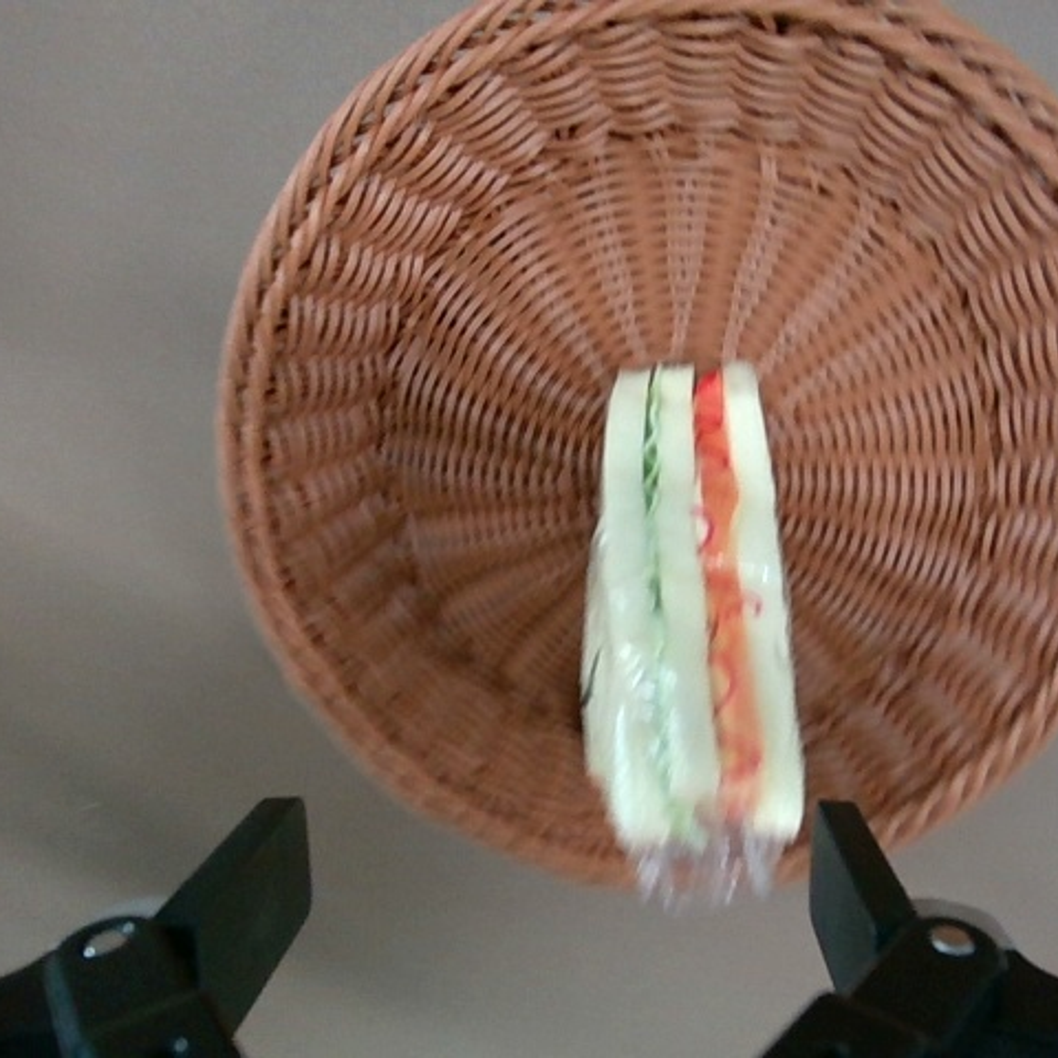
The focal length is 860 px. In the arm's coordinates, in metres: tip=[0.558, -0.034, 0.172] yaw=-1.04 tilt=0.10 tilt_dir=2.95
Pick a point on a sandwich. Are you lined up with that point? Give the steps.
Sandwich: at (695, 642)
Spot straight below the gripper: (601, 671)
Gap right in the picture ~ 0.025 m
Gap up in the picture ~ 0.010 m
Picture right, in the arm's axes = (cos(yaw), sin(yaw)) = (cos(-1.04), sin(-1.04)) = (0.506, -0.862)
Picture up, in the arm's axes = (-sin(yaw), cos(yaw)) = (0.862, 0.506)
Move = gap right * picture right + gap up * picture up = 0.025 * (0.506, -0.862) + 0.010 * (0.862, 0.506) = (0.021, -0.016) m
New position = tip + move = (0.558, -0.034) + (0.021, -0.016) = (0.579, -0.050) m
Distance to move = sqrt(0.021**2 + (-0.016)**2) = 0.026 m
Lined up (within 0.02 m)? 0.026 >= 0.02, so no
